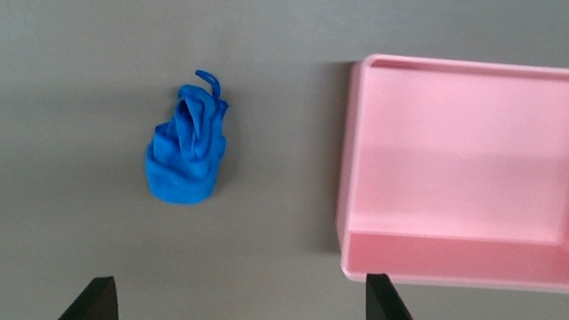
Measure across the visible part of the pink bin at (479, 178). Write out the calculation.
Actual size ~ 25.2 cm
Edges: (474, 286), (487, 63)
Size in the image = sqrt((487 - 474)**2 + (286 - 63)**2) = 223 px
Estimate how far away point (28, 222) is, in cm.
54.3
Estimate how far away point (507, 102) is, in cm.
51.4
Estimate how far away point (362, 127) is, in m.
0.521
